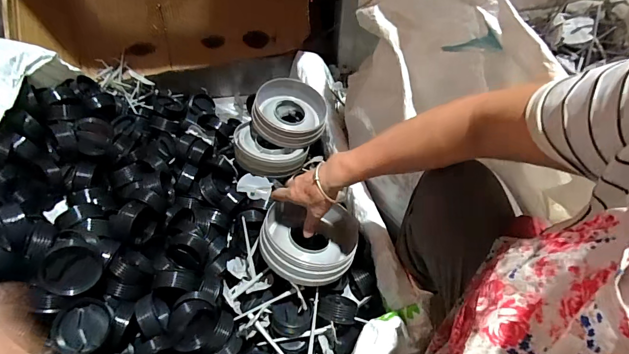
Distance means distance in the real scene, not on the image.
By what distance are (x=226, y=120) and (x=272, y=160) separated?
0.319 metres

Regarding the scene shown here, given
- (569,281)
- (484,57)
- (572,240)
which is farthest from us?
(484,57)

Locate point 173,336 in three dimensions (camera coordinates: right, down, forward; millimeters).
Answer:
(-205, 231, 511)

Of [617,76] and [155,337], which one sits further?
[155,337]

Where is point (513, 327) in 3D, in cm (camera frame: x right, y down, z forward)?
(13.9, 10.5, 24.5)

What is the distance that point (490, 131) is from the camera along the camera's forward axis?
0.354 m

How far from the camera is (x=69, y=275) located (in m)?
0.471

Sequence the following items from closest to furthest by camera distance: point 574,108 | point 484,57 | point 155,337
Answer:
point 574,108, point 484,57, point 155,337

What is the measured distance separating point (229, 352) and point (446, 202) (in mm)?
389

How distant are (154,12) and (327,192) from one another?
884mm

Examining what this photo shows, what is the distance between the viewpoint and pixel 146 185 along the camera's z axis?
62.3cm

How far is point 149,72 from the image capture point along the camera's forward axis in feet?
3.058

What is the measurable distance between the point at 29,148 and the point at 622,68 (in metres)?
0.799

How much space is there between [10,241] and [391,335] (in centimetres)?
52.9

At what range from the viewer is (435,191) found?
1.563ft

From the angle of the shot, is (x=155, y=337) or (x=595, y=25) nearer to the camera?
(x=155, y=337)

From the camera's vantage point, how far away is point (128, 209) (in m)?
0.569

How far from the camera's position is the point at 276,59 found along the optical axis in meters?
1.000

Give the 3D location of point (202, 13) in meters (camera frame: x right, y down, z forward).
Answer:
(-0.351, -0.511, 1.105)

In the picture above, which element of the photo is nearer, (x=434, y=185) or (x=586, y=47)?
(x=434, y=185)

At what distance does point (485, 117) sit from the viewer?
13.71 inches

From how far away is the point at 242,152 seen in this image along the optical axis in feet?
2.341

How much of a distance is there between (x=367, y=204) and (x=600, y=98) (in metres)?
0.432
